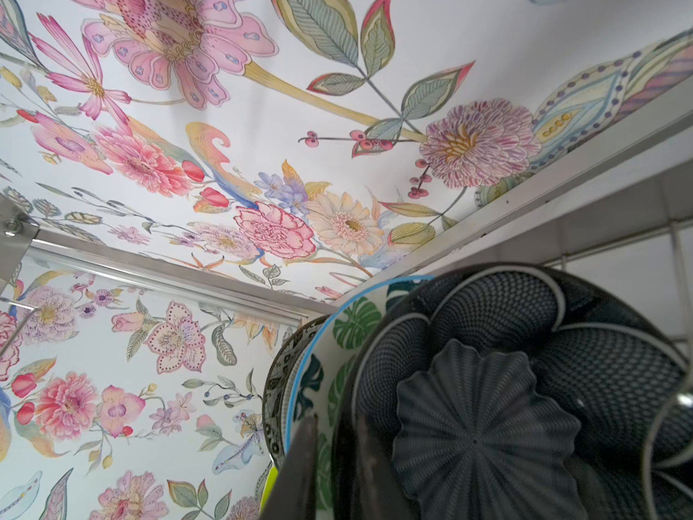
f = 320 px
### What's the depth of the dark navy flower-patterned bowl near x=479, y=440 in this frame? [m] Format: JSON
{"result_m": 0.121}

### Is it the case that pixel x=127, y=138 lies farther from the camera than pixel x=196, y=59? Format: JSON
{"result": true}

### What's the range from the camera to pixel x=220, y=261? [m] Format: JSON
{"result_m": 0.642}

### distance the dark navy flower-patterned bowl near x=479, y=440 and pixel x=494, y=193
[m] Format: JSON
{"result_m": 0.234}

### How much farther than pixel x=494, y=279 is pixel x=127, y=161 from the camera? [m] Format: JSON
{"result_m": 0.269}

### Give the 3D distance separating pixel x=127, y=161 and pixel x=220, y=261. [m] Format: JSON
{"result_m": 0.286}

